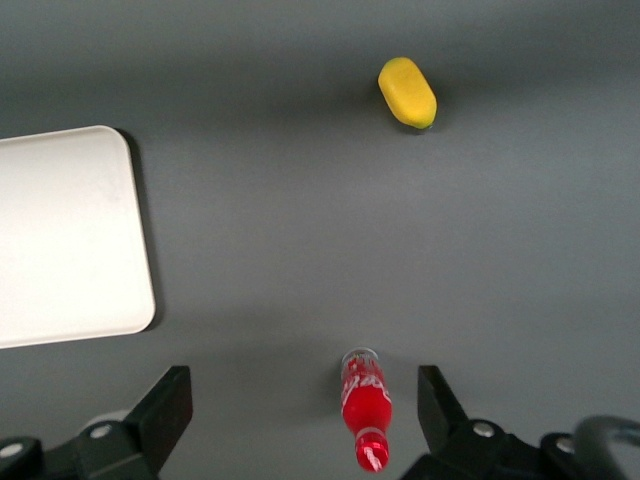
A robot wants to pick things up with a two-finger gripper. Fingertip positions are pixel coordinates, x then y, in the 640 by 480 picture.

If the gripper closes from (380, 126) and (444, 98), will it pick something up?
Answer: Yes

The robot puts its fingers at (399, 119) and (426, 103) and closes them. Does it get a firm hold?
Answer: No

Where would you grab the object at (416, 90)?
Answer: [[372, 76], [440, 107]]

